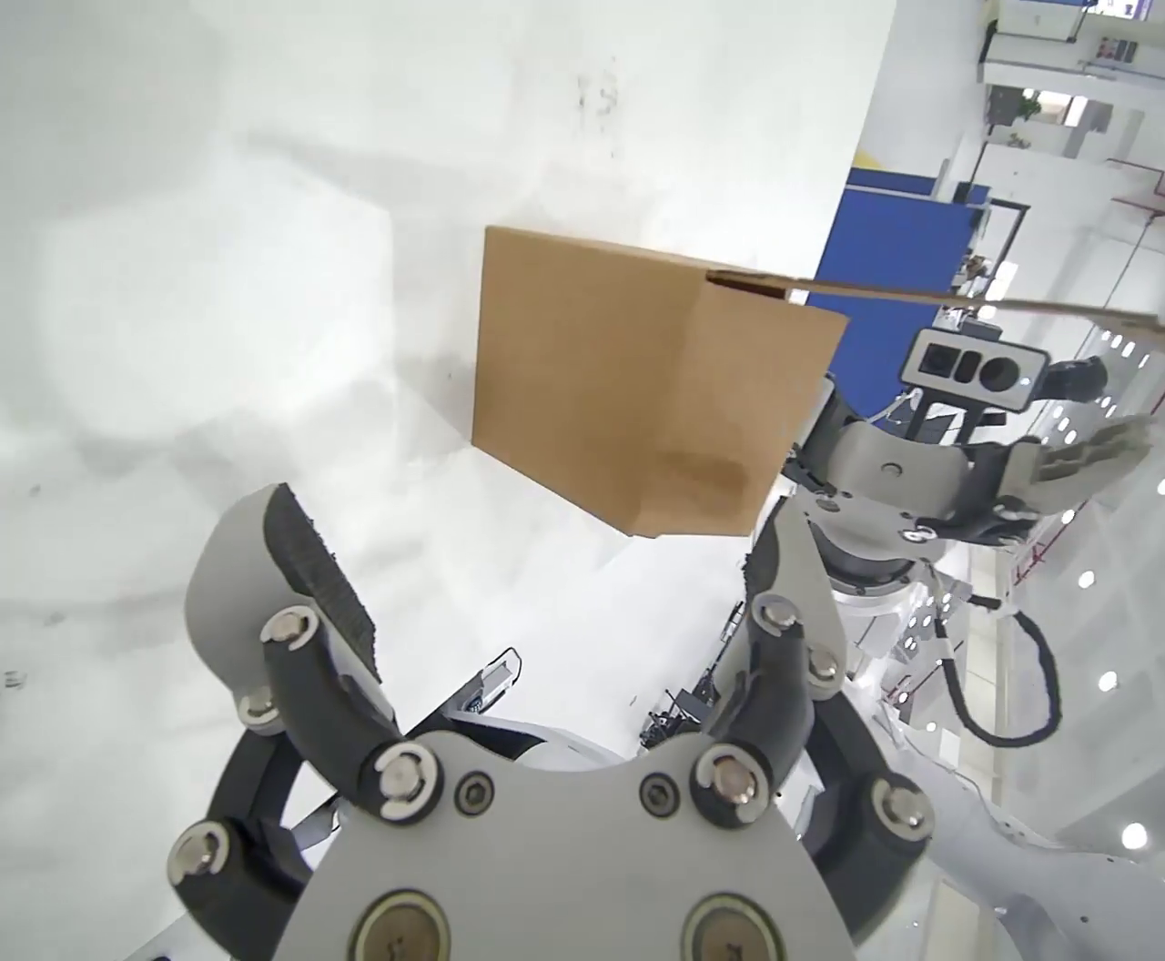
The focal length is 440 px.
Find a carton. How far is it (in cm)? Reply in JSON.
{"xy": [619, 400], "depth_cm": 12.6}
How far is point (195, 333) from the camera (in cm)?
9.3
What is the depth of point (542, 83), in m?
0.13
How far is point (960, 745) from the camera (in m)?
5.63
